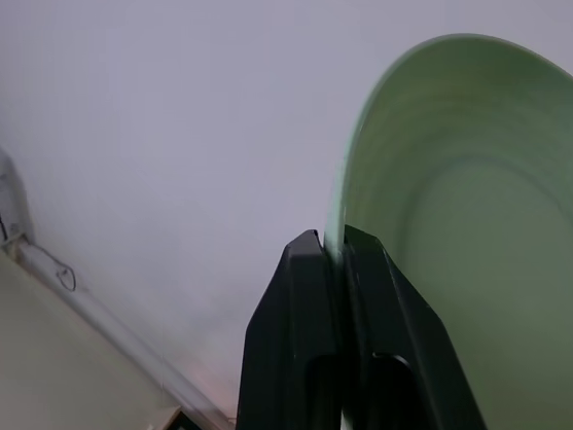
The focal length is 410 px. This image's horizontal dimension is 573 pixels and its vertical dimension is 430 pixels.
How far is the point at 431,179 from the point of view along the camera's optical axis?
0.466 ft

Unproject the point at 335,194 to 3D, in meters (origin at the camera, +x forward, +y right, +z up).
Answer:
(0.091, 0.011, 0.004)

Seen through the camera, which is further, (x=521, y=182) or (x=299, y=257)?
(x=521, y=182)

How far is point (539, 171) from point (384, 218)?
0.088 metres

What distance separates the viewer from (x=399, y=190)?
0.435 feet

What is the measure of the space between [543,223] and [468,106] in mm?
60

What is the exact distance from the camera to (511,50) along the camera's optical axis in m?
0.150

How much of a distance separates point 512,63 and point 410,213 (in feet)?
0.253

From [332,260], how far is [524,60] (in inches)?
5.14

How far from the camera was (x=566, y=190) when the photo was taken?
0.172m

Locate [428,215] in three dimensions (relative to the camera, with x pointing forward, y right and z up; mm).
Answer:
(137, 48, 0)

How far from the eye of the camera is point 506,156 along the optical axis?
0.161 m

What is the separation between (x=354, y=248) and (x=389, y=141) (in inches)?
2.42

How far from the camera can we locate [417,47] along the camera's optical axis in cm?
12.0

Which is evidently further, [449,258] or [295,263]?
[449,258]

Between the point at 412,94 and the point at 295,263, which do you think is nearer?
the point at 295,263

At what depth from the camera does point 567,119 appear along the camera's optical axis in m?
0.167

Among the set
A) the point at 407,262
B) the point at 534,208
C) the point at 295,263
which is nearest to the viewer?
the point at 295,263

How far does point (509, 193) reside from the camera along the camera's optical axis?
0.159m

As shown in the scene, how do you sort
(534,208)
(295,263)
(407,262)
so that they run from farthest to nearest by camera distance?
(534,208), (407,262), (295,263)

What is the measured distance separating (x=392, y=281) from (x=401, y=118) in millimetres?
75

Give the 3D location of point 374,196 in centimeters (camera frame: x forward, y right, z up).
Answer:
(12.5, 2.7, 0.6)

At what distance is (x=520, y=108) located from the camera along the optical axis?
162 millimetres
